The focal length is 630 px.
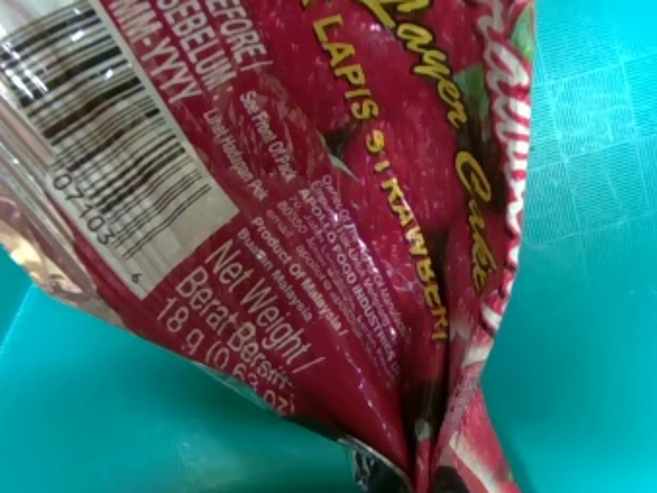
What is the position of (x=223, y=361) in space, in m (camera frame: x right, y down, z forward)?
(-0.014, 0.016, 0.090)

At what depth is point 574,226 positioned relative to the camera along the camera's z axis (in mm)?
103

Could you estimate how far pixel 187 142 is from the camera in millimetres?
84

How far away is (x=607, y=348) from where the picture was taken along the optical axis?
106mm

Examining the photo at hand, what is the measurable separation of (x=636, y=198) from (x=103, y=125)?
0.269 ft

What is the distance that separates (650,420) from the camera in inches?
4.22

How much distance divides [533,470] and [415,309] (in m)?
0.045

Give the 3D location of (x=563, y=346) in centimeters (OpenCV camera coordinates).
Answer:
(4.1, 1.8, 10.6)

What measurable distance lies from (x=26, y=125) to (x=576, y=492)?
105 millimetres

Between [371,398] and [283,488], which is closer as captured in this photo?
[371,398]

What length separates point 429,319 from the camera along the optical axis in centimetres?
8.9

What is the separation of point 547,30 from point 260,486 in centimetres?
9.1

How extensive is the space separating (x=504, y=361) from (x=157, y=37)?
0.073m

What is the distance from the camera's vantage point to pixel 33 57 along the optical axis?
0.078 metres

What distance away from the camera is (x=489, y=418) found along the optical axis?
0.108 meters

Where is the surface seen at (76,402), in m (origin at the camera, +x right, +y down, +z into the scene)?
(-0.042, 0.026, 0.112)

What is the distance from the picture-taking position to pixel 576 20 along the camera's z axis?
9.8cm

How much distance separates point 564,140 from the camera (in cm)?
10.1

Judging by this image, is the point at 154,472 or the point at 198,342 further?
the point at 154,472
